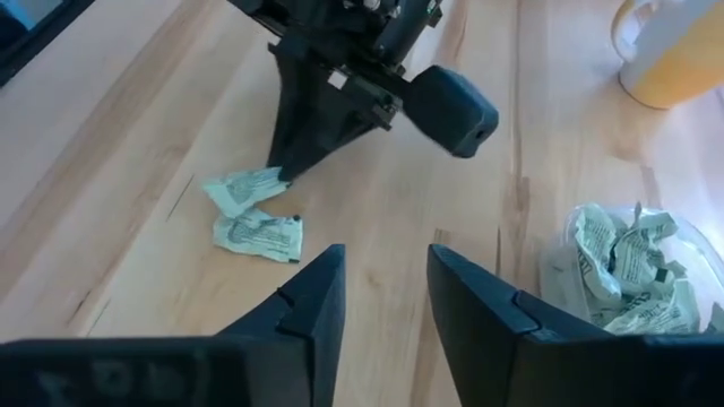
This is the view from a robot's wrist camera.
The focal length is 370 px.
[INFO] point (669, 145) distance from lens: 12.6 inches.
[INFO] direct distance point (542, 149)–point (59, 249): 13.3 inches.
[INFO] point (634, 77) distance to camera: 13.1 inches.
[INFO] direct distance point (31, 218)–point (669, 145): 18.9 inches.
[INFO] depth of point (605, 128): 12.6 inches.
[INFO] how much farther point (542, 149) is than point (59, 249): 3.6 inches.
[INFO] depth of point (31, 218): 8.3 inches.
